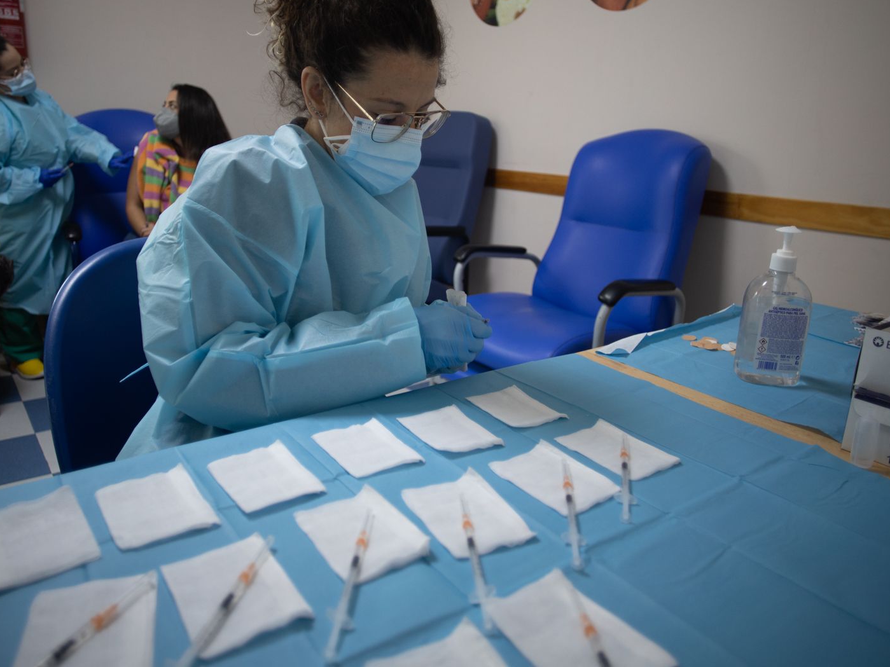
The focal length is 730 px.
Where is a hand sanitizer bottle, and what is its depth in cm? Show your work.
Location: (773, 322)
Edges: (764, 382), (789, 227)
Size in the image = √((789 - 764)² + (382 - 227)²) = 157 px
True size ≈ 19.5 cm
Distance from the camera = focal length × true size / size in the image = 730 × 19.5 / 157 = 90.7 cm
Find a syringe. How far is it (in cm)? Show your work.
Location: (476, 568)
Edges: (461, 493), (490, 632)
Size in the image = √((490 - 461)² + (632 - 493)²) = 142 px
True size ≈ 10.3 cm
Distance from the camera = focal length × true size / size in the image = 730 × 10.3 / 142 = 53.0 cm
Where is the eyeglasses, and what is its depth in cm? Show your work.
Location: (401, 120)
Edges: (341, 105), (443, 124)
Size in the image = √((443 - 341)² + (124 - 105)²) = 104 px
True size ≈ 13.1 cm
Distance from the camera = focal length × true size / size in the image = 730 × 13.1 / 104 = 92.0 cm
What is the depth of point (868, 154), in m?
1.420
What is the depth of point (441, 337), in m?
0.859
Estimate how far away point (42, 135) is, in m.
2.095
